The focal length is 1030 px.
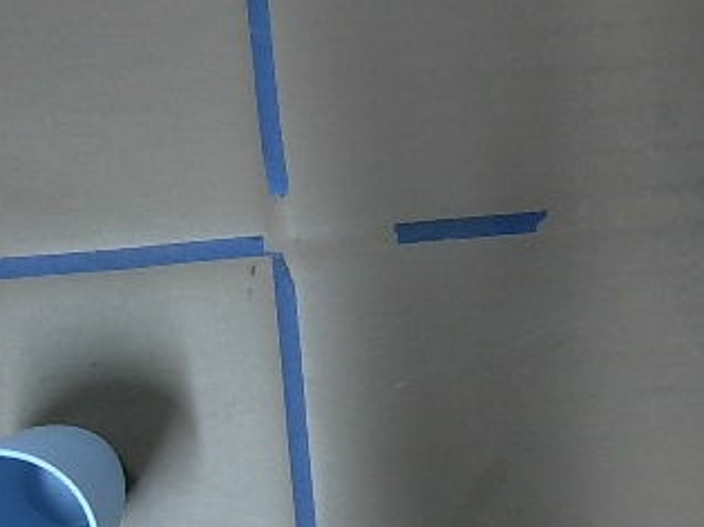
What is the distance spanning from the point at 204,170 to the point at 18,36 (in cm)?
10.7

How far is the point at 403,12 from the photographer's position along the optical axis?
49.5 cm

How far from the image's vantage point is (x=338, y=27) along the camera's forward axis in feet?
1.625

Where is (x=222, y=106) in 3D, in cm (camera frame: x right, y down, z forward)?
(-6.2, -7.5, 49.8)

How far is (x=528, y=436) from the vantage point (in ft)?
1.670

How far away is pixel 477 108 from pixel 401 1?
2.44 inches

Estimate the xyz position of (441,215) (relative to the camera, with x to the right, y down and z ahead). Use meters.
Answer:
(0.043, -0.023, 0.502)

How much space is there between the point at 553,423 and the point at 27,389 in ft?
0.850

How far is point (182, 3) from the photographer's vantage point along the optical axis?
495 mm

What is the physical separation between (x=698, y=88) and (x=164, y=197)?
0.861 ft

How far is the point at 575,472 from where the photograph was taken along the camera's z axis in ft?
1.674

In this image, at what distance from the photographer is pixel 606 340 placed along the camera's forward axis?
50.6 centimetres

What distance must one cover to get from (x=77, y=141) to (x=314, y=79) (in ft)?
0.384

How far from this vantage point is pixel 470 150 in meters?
0.499

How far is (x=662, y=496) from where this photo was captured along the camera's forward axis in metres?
0.511

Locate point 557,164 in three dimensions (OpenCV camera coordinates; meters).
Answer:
(0.099, -0.048, 0.500)

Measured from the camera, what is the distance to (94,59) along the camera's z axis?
49.6cm

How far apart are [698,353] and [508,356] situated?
0.094m
